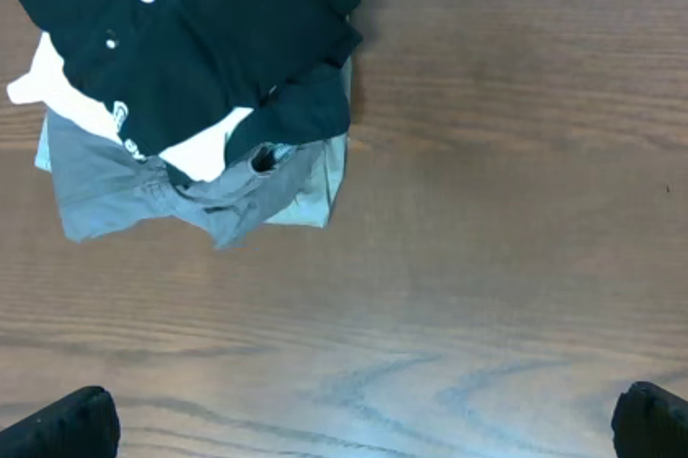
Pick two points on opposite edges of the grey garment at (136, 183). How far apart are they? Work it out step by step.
Real span ~ 21.6 cm
Endpoints: (52, 174), (290, 202)
Span in pixels = sqrt((290 - 52)**2 + (202 - 174)**2) = 240 px
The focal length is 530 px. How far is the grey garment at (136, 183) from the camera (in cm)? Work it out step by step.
Distance = focal length * real span / span in pixels = 530 * 21.6 / 240 = 47.7 cm
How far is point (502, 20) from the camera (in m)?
0.50
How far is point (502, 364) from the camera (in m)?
0.44
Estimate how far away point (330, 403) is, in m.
0.46
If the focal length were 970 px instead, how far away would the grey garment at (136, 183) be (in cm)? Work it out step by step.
Distance = focal length * real span / span in pixels = 970 * 21.6 / 240 = 87.3 cm
